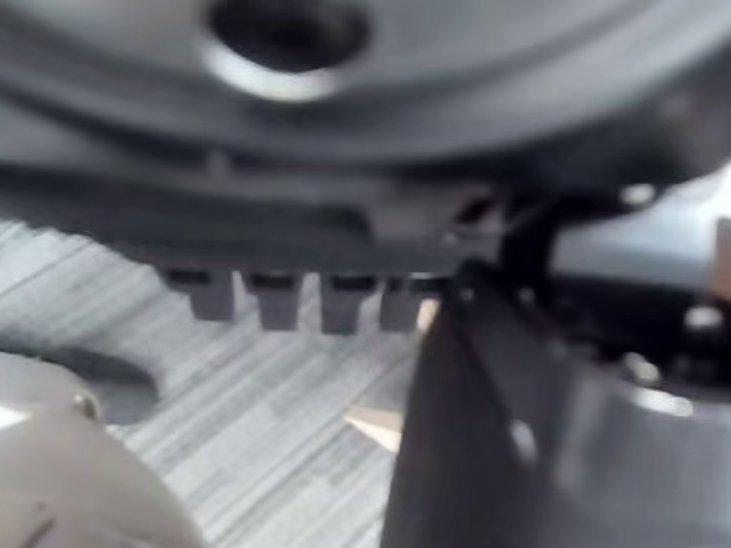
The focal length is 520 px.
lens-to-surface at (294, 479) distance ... 59.1 centimeters
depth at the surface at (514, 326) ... 5.2 centimeters
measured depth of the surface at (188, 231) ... 5.8 centimeters
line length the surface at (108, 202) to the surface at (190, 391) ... 55.7 centimeters
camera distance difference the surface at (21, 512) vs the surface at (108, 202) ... 8.5 centimeters
